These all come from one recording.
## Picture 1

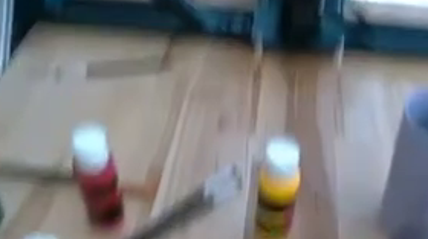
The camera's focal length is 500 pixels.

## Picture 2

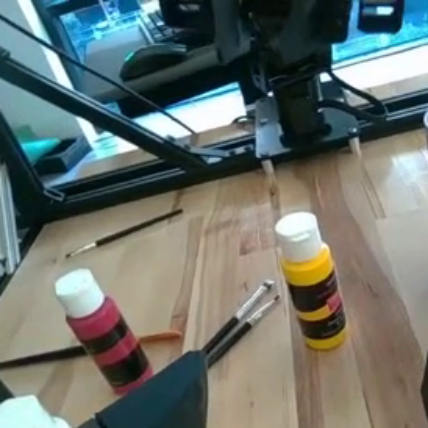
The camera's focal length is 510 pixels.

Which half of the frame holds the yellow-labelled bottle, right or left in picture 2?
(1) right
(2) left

(1)

